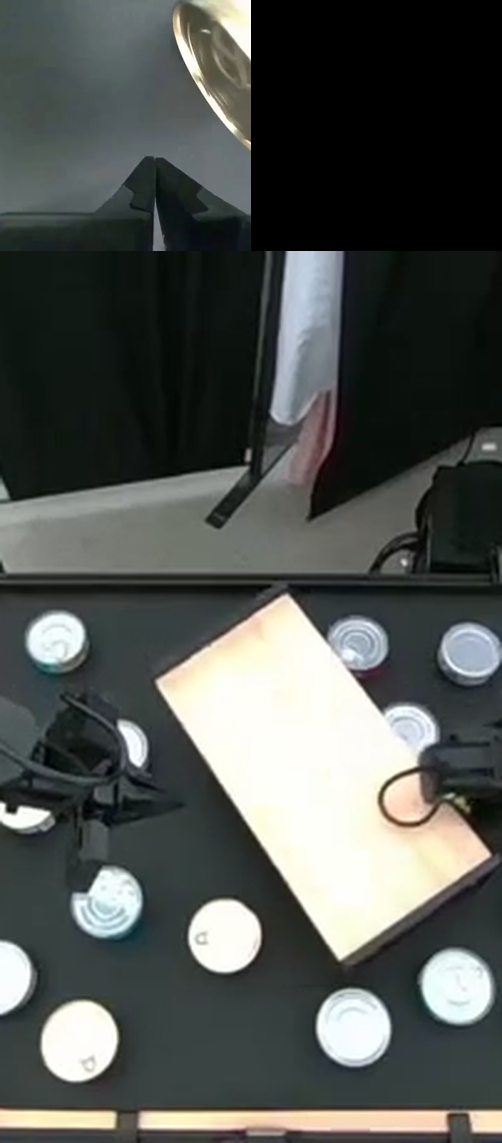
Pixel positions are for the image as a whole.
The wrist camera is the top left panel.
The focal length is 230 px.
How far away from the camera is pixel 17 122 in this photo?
169mm

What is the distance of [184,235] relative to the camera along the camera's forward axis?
63 millimetres

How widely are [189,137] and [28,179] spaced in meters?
0.130

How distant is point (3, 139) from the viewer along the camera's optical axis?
0.175 m

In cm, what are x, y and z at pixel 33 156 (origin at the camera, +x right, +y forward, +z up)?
(-7.1, 17.7, -2.4)

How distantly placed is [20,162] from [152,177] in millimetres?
136

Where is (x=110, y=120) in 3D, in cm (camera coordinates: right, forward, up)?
(-1.0, 16.1, 0.3)

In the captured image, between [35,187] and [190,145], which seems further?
[35,187]

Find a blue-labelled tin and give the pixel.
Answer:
(238,84)

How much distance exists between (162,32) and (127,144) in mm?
79

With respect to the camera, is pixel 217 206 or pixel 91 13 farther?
pixel 91 13

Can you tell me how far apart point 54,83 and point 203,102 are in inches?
4.04

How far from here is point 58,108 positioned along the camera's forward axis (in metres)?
0.163

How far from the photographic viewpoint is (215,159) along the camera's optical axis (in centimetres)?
16.1

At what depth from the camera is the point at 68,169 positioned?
0.579ft

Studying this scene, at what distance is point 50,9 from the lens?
14.3 centimetres

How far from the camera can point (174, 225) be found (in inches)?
2.83
